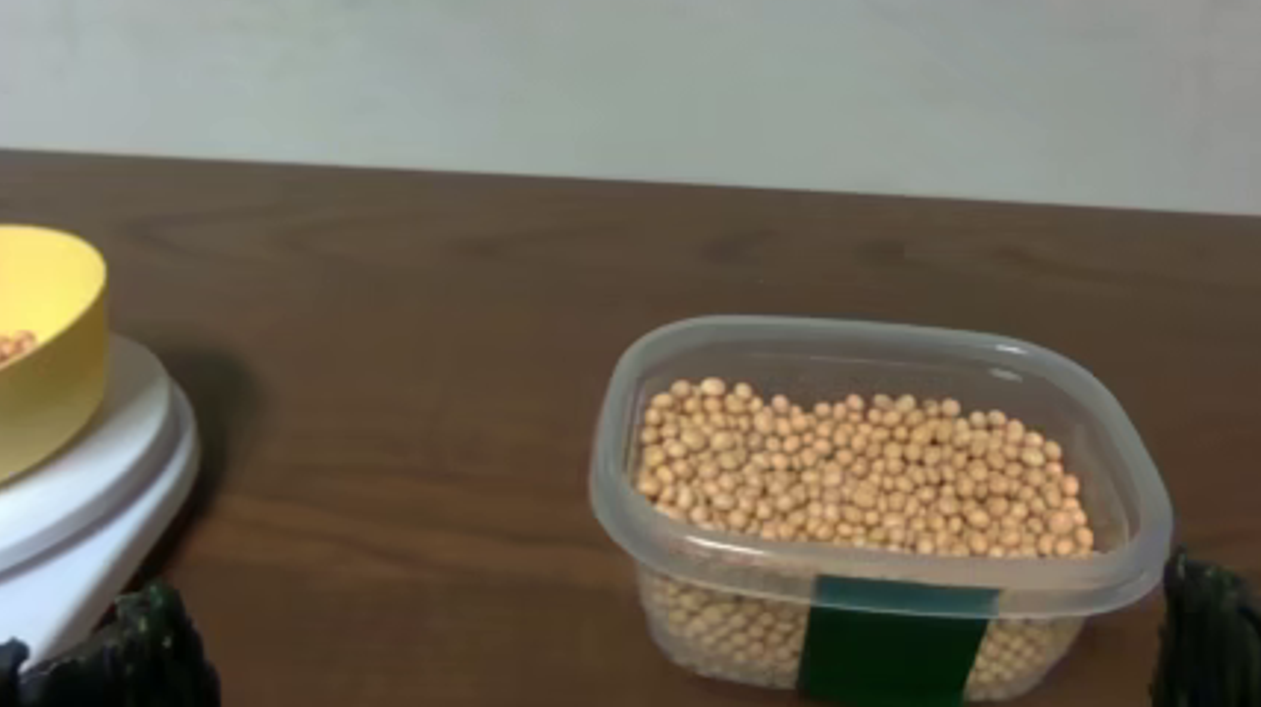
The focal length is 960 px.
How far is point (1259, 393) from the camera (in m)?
0.433
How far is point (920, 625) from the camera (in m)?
0.249
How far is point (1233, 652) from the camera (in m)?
0.084
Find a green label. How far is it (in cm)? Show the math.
Pixel: (888, 655)
Endpoints: (809, 629), (974, 662)
Size in pixels = sqrt((974 - 809)^2 + (662 - 629)^2) = 168 px
True size ≈ 4.6 cm
Depth = focal length * true size / size in pixels = 960 * 4.6 / 168 = 26.3 cm
